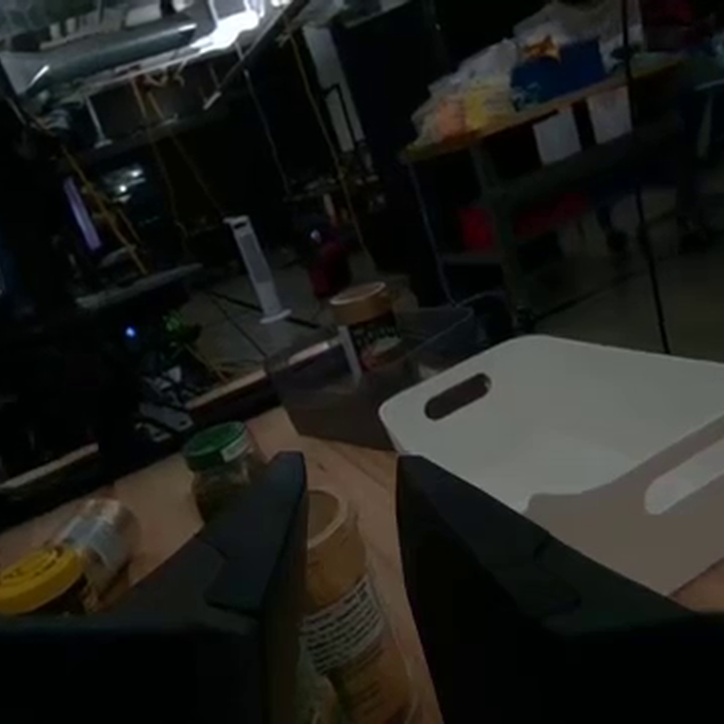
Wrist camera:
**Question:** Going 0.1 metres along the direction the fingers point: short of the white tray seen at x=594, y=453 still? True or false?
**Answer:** true

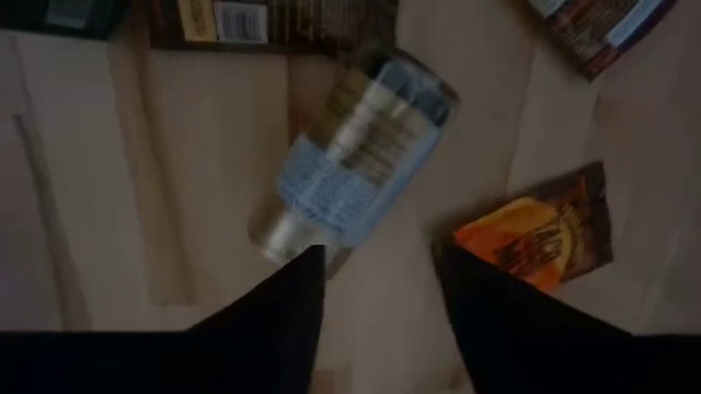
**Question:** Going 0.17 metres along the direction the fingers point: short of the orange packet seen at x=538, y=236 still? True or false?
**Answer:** false

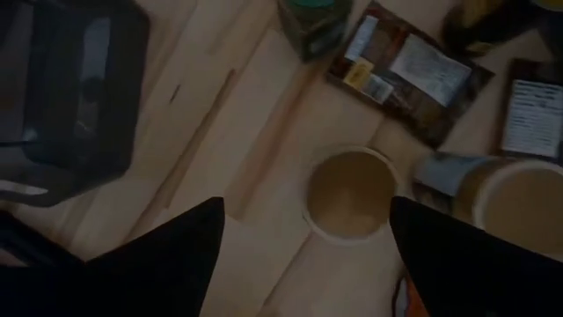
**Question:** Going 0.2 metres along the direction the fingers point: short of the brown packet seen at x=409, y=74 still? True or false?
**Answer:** false

